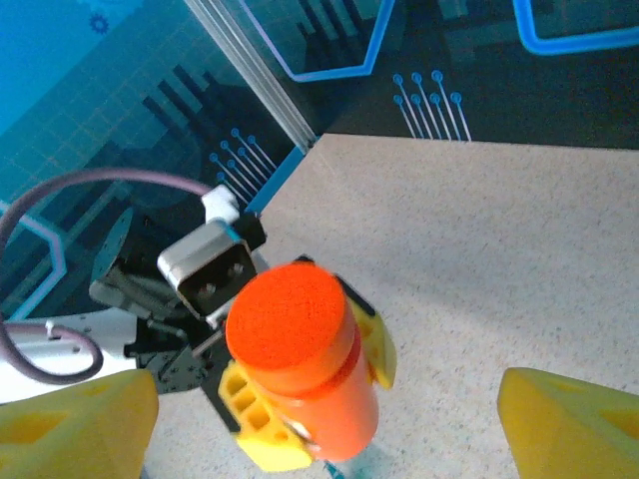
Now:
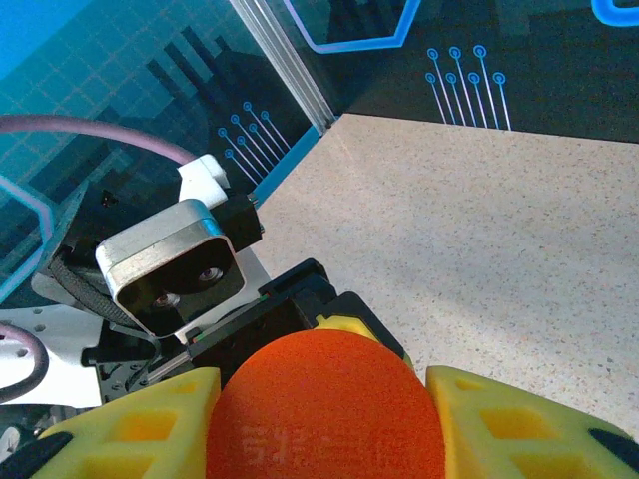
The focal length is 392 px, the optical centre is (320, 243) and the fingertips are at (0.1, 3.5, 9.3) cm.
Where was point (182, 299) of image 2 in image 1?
[217, 287]
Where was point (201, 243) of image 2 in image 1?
[230, 247]
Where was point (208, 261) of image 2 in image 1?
[233, 259]
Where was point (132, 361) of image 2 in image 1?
[164, 352]
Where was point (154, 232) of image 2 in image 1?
[196, 242]
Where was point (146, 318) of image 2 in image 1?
[195, 302]
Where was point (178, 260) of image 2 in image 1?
[216, 260]
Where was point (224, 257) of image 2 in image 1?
[243, 256]
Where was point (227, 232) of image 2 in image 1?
[244, 238]
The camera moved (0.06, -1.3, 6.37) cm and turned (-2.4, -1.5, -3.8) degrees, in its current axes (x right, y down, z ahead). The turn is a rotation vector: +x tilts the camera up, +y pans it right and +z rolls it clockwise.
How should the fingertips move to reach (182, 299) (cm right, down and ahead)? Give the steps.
Match in image 1: (217, 287)
Lens distortion: small
With the camera's turn undone = (217, 287) rotated by (2.4, 1.5, 3.8) degrees = (226, 264)
Parallax in x = 226 - 182 = 44 px
Pixels from centre = 226 - 320 = -94 px
Depth = (focal length * move right - pixels from centre * move ahead) / parallax = (392 * 0.06 - (-94) * 6.37) / 44 = (23.52 - (-598.78)) / 44 = 622.3 / 44 = 14.1 cm
Right of the camera = (x - centre x) * depth / focal length = (182 - 320) * 14.1 / 392 = -5.0 cm
Down from the camera = (y - centre y) * depth / focal length = (299 - 243) * 14.1 / 392 = 2.0 cm
Offset = (right, down, depth) - fingertips = (-5.0, 2.0, 14.1) - (0.1, 3.5, 9.3) = (-5.1, -1.5, 4.8) cm
Is that point where the fingertips would close? no
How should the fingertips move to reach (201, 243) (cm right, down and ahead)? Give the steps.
Match in image 1: (230, 247)
Lens distortion: small
With the camera's turn undone = (230, 247) rotated by (2.4, 1.5, 3.8) degrees = (241, 225)
Parallax in x = 241 - 201 = 40 px
Pixels from centre = 241 - 320 = -79 px
Depth = (focal length * move right - pixels from centre * move ahead) / parallax = (392 * 0.06 - (-79) * 6.37) / 40 = (23.52 - (-503.23)) / 40 = 526.75 / 40 = 13.2 cm
Right of the camera = (x - centre x) * depth / focal length = (201 - 320) * 13.2 / 392 = -4.0 cm
Down from the camera = (y - centre y) * depth / focal length = (243 - 243) * 13.2 / 392 = 0.0 cm
Offset = (right, down, depth) - fingertips = (-4.0, 0.0, 13.2) - (0.1, 3.5, 9.3) = (-4.1, -3.5, 3.9) cm
Is that point where the fingertips would close? no
